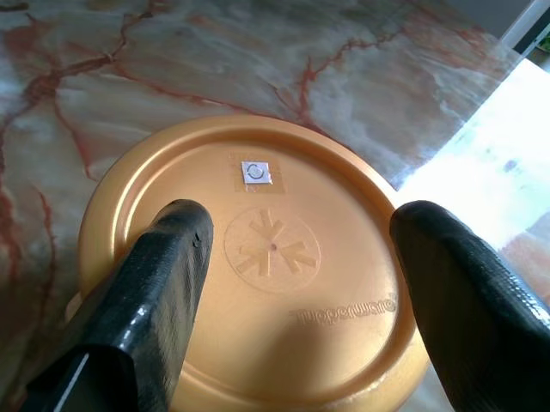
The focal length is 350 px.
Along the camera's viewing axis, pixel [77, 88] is 22 centimeters out.
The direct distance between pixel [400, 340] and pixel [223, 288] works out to 6 centimeters.
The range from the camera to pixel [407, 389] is 10 centimeters.
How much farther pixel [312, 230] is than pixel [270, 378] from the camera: 4 centimeters.
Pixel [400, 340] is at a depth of 11 centimeters.
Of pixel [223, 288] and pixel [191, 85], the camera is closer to pixel [223, 288].
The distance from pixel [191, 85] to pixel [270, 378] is 22 centimeters.
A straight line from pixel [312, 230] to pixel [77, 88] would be 18 centimeters long.
